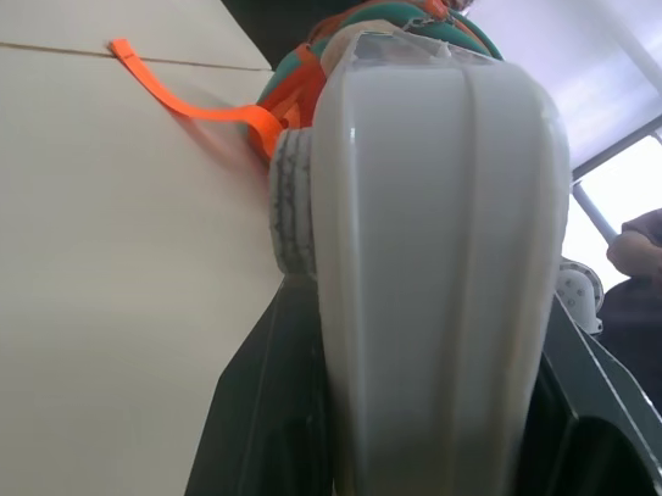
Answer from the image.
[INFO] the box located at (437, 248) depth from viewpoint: 5.4 centimeters
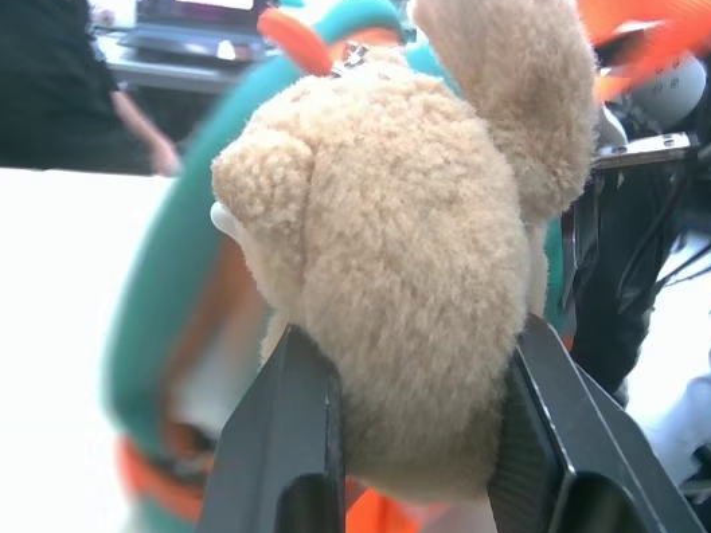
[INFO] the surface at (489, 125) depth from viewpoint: 8.4 centimeters
